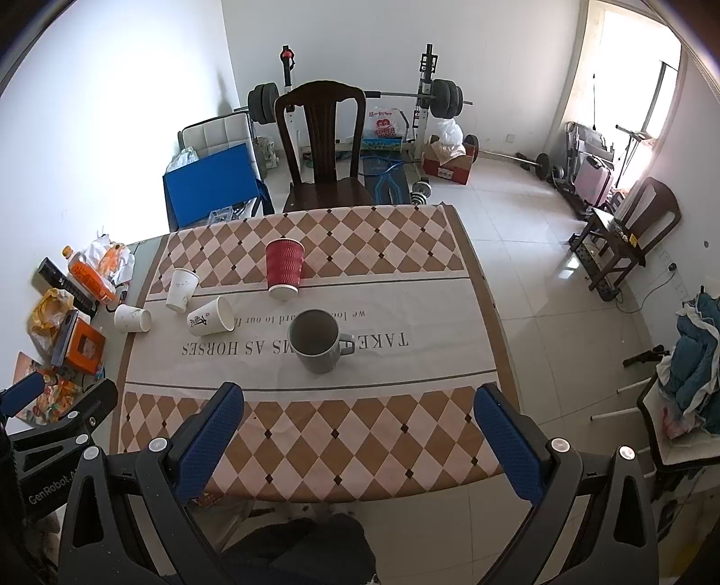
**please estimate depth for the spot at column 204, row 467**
It's roughly 2.9 in from the lens.

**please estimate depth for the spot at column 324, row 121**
It's roughly 43.3 in from the lens.

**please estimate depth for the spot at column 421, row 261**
It's roughly 25.3 in from the lens.

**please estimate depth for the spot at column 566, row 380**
It's roughly 46.4 in from the lens.

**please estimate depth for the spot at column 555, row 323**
It's roughly 53.8 in from the lens.

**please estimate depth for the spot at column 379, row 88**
It's roughly 69.6 in from the lens.

